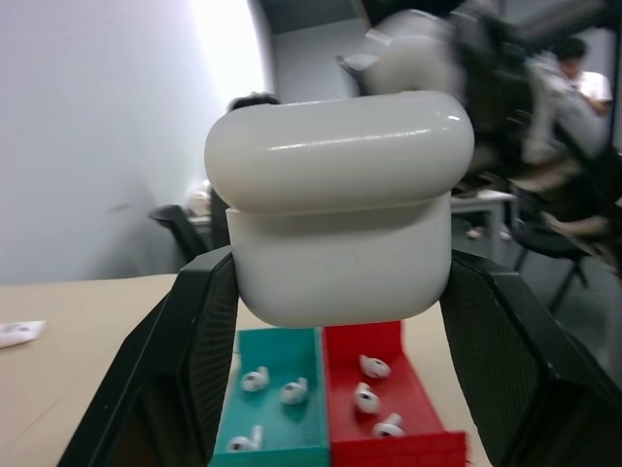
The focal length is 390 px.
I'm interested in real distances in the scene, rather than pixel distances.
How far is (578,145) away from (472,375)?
19.5 centimetres

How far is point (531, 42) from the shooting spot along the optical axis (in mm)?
135

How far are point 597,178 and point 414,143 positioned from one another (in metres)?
0.21

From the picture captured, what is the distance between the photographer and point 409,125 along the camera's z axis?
7.3 cm

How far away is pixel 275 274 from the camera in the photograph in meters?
0.09

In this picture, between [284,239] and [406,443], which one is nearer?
[284,239]

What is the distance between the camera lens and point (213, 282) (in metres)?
0.08

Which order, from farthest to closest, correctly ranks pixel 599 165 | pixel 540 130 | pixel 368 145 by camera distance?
pixel 599 165
pixel 540 130
pixel 368 145

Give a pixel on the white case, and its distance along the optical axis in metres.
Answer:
[339, 224], 0.084 metres

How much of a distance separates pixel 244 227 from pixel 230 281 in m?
0.01

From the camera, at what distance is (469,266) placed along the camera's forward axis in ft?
0.27

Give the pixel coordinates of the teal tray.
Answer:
[282,444]

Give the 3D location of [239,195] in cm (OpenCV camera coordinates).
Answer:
(-1.4, -0.8, 7.6)

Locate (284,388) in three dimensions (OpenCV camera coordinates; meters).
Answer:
(-0.020, 0.129, 0.319)

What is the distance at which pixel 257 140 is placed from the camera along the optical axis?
0.07m

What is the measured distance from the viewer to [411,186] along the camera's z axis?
0.08 meters

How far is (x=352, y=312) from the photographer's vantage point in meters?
0.09

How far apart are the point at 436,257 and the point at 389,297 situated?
14 mm

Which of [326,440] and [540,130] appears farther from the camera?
[326,440]
